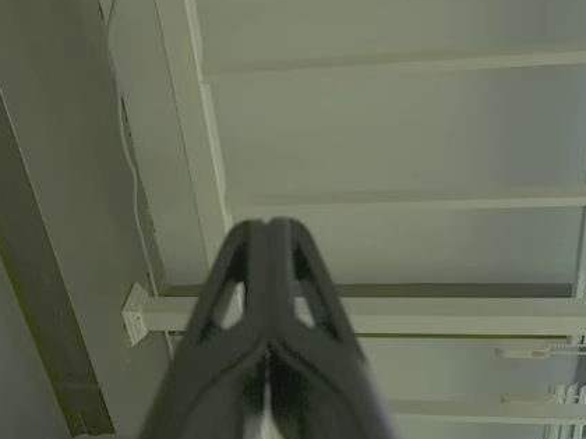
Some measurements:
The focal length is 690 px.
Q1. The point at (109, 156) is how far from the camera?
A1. 97.6 centimeters

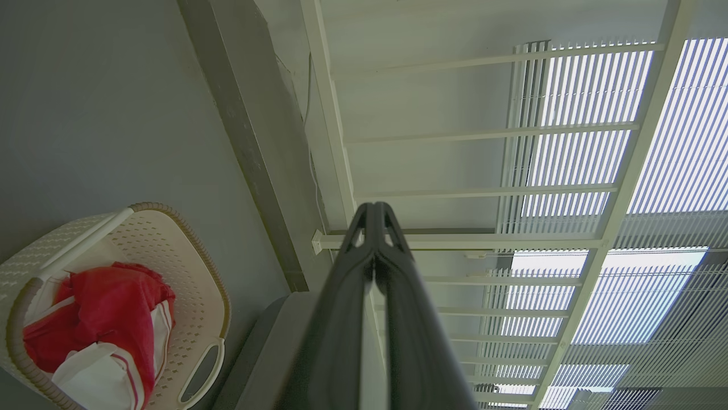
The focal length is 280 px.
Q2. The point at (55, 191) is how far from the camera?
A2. 34.8 centimeters

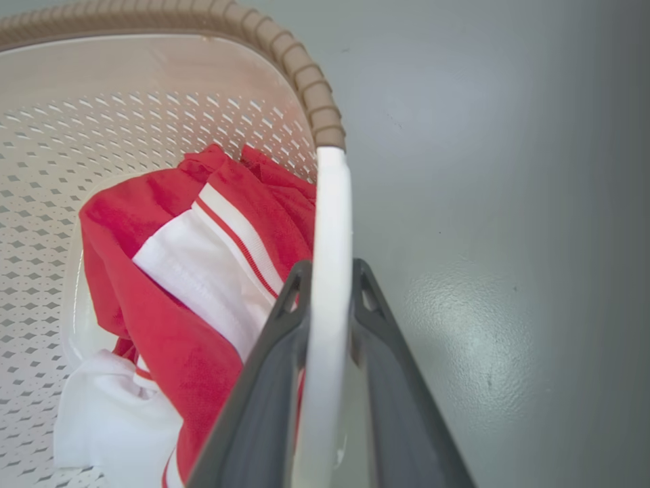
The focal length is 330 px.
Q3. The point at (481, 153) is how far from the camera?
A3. 24.5 centimeters

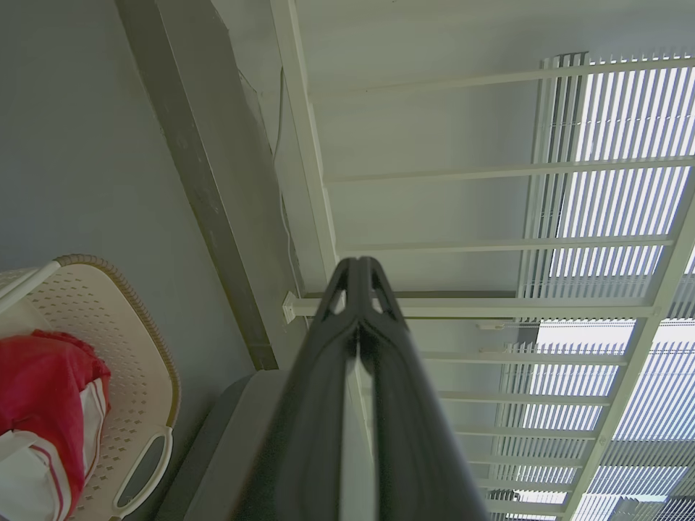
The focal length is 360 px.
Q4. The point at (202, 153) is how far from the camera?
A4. 67.0 centimeters

